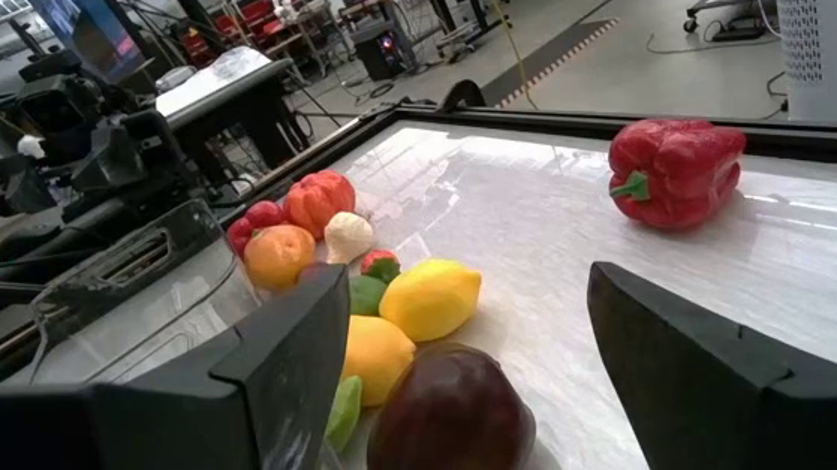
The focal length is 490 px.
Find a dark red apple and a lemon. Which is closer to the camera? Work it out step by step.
Dark red apple: at (454, 424), depth ~ 19.5 cm
Lemon: at (430, 298), depth ~ 31.3 cm
Compare the depths: 19.5 < 31.3
Closer to the camera: dark red apple
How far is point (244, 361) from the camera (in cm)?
6.4
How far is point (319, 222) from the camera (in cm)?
51.6
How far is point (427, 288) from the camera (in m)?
0.317
